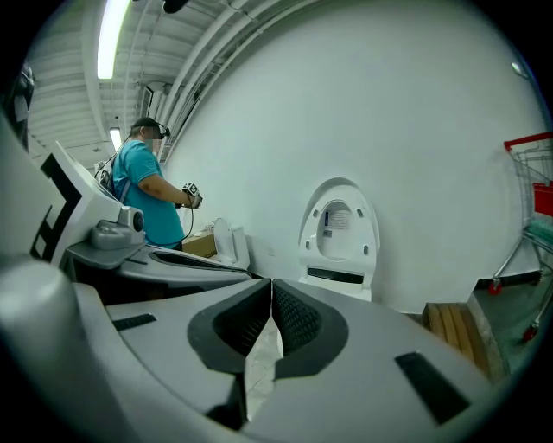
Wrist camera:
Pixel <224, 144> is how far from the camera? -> 134.3 centimetres
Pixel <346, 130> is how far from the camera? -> 61.6 centimetres
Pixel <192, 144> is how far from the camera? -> 189.1 centimetres
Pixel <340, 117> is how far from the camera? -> 62.0 centimetres
